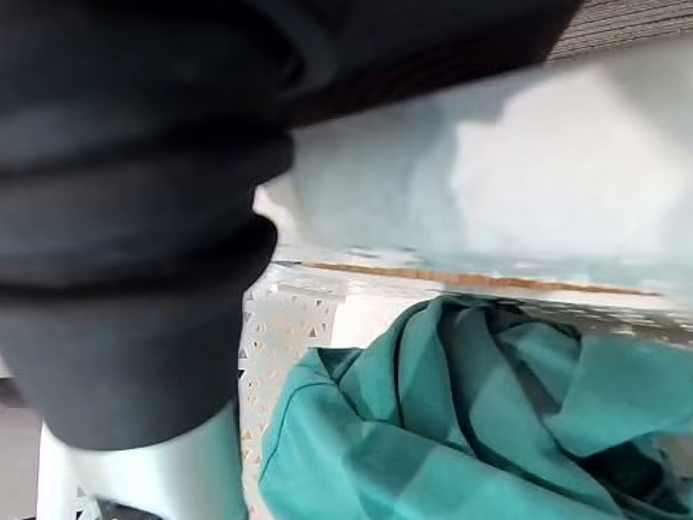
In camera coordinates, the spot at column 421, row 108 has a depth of 0.07 meters.
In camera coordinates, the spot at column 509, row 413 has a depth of 0.14 meters.
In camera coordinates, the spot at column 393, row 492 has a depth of 0.13 meters.
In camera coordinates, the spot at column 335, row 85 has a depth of 0.07 meters.
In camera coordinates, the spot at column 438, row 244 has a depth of 0.08 meters.
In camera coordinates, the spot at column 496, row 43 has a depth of 0.07 meters.
